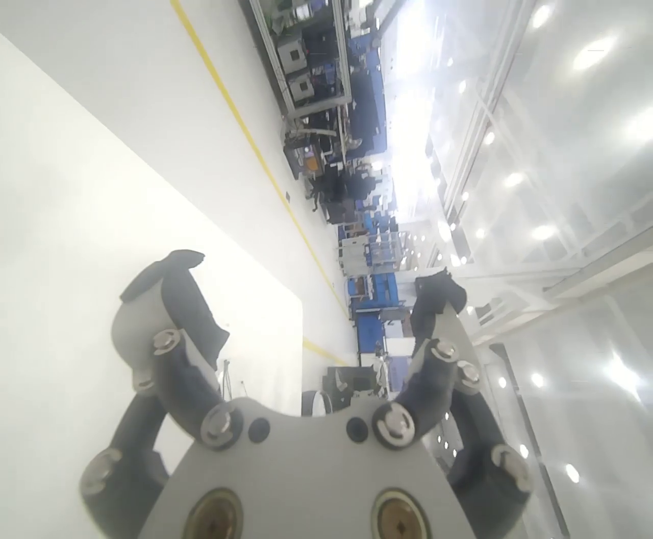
How far into the scene is the spot at pixel (75, 432), counting from the camera in m? 0.22
For this image, determine the depth of the spot at pixel (491, 351). [m] 6.79
is the spot at pixel (571, 517) closer than 3 metres to the camera no
camera to the spot at pixel (480, 323) distance pls
[m] 6.68
